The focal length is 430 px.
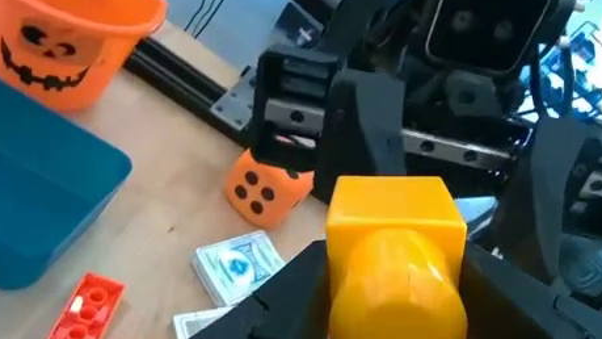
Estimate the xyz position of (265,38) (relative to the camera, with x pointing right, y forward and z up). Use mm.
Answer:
(-226, 2886, 866)

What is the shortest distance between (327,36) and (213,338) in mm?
513

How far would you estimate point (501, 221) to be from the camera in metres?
0.168

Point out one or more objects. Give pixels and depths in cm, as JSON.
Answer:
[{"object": "yellow brick", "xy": [395, 273], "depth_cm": 7.8}, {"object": "red brick", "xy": [85, 312], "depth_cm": 33.1}]

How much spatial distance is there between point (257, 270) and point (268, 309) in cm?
38.6

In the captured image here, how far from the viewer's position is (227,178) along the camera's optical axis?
1.669 feet

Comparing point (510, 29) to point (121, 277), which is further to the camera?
point (121, 277)

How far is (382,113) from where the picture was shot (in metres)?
0.163

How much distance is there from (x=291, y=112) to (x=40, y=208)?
29.9 cm

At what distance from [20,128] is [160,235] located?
151 millimetres

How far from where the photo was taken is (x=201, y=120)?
59.9 centimetres

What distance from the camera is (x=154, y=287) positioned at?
393mm

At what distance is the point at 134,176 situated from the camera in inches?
18.47

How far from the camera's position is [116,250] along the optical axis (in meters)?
0.400

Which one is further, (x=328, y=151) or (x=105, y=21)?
(x=105, y=21)

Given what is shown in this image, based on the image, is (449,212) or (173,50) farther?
(173,50)

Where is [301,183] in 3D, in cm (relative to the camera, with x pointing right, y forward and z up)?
(0.1, 48.5, -1.6)

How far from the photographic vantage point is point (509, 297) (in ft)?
0.227
